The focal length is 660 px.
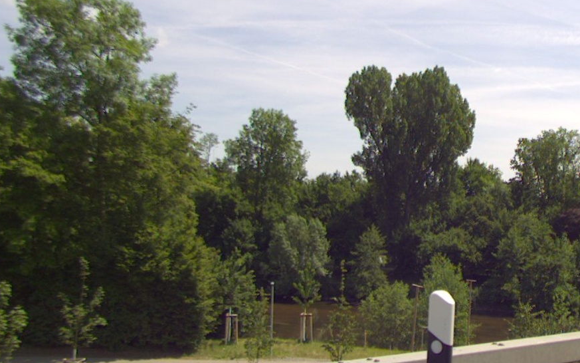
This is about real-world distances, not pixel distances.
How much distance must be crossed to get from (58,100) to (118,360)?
44.5 ft

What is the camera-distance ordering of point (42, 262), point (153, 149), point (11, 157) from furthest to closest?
point (11, 157)
point (153, 149)
point (42, 262)

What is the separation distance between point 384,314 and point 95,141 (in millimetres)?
21139

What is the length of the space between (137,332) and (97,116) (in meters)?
13.2

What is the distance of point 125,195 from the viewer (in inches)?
1409

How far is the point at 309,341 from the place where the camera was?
40.3m

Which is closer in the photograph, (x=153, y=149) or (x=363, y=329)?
(x=153, y=149)

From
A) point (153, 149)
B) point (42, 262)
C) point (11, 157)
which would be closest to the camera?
point (42, 262)

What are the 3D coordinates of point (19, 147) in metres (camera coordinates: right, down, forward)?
(-14.11, -1.59, 39.26)

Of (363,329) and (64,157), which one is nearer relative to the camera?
(64,157)

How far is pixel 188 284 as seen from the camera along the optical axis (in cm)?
3687

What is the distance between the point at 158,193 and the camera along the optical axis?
42.9 metres

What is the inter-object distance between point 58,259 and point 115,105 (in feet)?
26.5

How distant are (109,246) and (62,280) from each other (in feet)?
10.1

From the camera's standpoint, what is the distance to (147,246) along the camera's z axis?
120 feet

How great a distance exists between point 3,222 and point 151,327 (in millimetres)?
8819

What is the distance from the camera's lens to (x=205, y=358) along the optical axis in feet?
119

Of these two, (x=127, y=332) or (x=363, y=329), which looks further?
(x=363, y=329)

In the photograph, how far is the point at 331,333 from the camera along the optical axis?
20.2m

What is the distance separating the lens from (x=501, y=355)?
1481 inches

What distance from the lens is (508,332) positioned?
2155cm

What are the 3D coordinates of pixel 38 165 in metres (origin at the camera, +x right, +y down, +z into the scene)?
(-12.20, -0.61, 36.17)

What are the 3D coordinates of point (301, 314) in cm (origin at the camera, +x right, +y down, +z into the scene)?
(75, 783, 4057)
